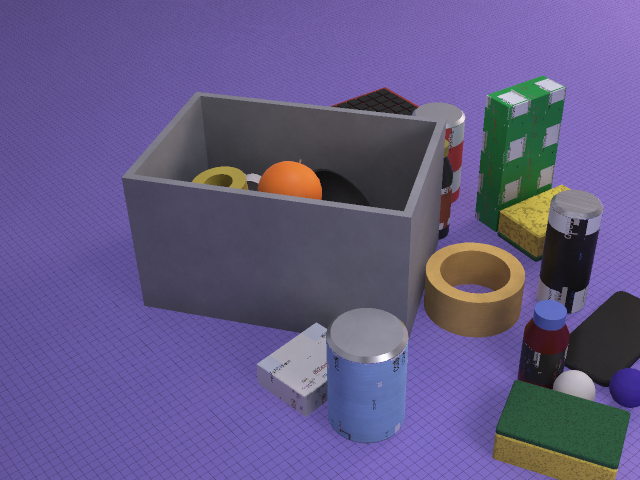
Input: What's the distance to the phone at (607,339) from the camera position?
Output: 94.2 centimetres
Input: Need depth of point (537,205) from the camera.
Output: 109.6 centimetres
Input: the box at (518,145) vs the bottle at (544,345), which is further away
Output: the box
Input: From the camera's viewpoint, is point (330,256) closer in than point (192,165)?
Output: yes
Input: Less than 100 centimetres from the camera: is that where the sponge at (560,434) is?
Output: yes
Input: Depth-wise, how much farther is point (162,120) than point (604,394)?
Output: 48.8 centimetres
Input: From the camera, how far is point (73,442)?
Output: 85.4 centimetres
